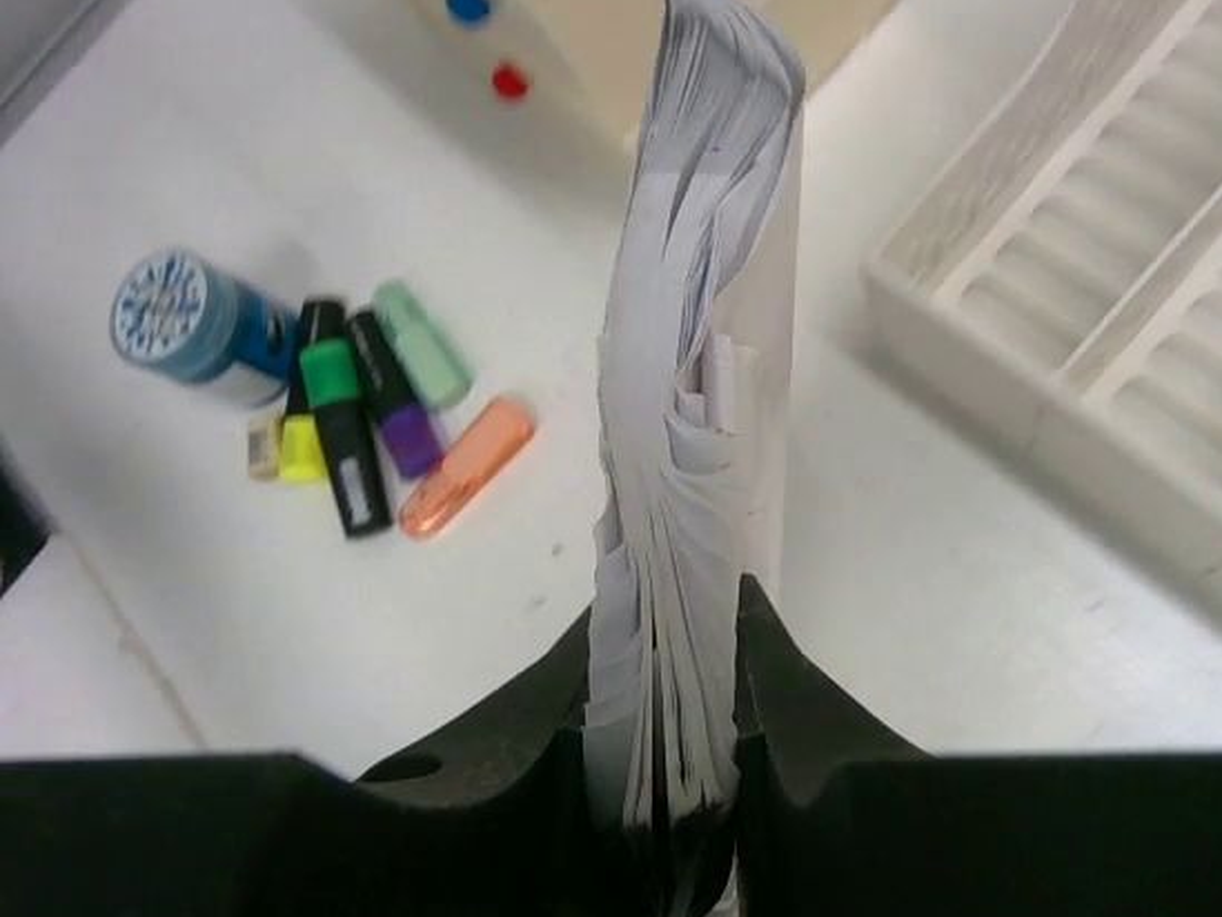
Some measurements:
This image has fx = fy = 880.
Question: What's the minimum gripper opening that fits around the blue jar?
Answer: approximately 0.059 m

